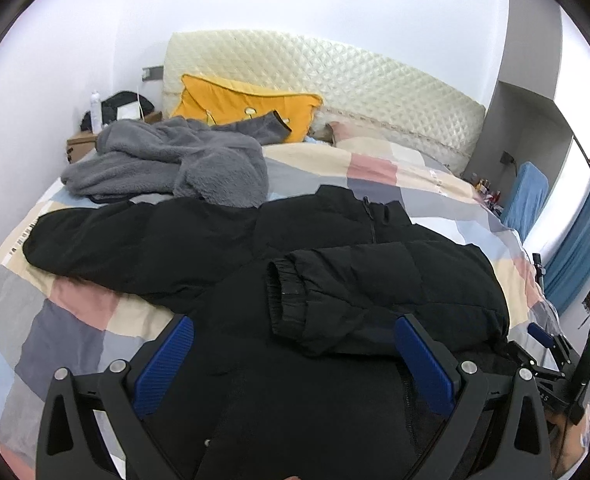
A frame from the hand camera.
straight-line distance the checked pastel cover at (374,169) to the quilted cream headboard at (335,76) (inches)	22.2
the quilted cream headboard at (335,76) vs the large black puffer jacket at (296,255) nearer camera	large black puffer jacket
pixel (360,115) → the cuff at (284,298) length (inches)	42.1
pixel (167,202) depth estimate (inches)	14.1
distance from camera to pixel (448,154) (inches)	43.3
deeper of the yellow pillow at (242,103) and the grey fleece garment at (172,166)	yellow pillow
